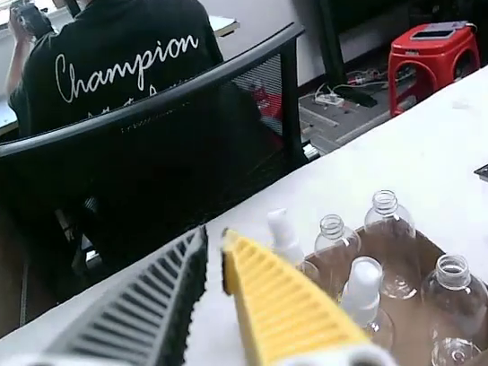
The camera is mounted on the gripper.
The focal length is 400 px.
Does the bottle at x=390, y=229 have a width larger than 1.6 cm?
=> Yes
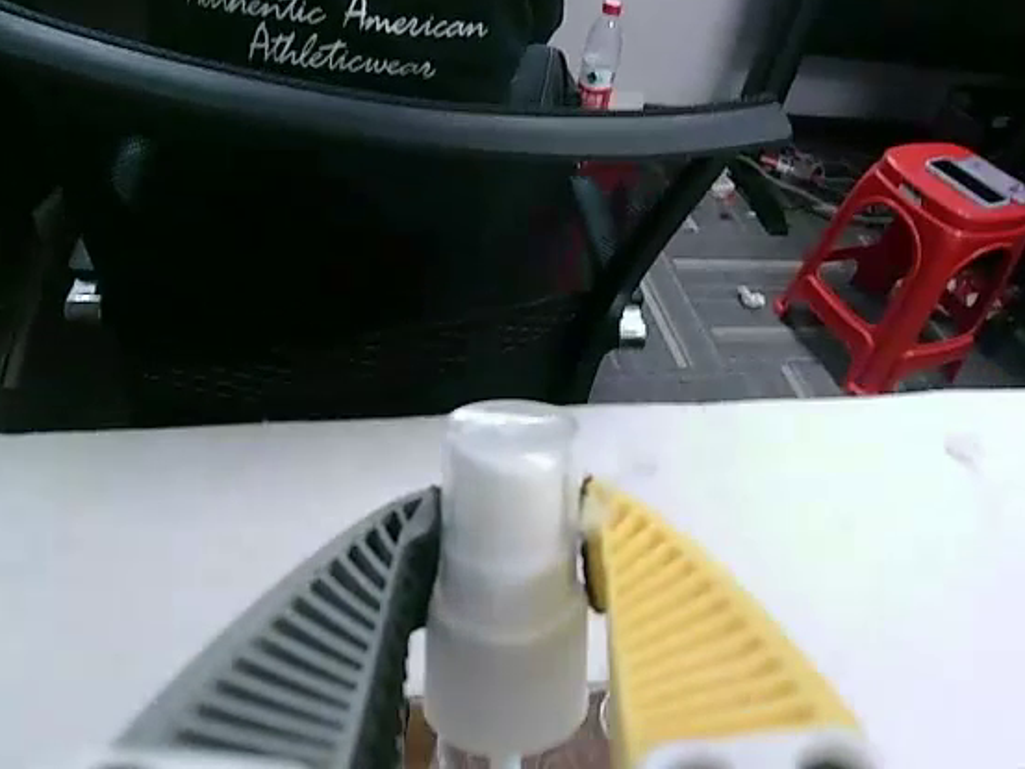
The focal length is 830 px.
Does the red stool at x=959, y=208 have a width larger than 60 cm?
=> No
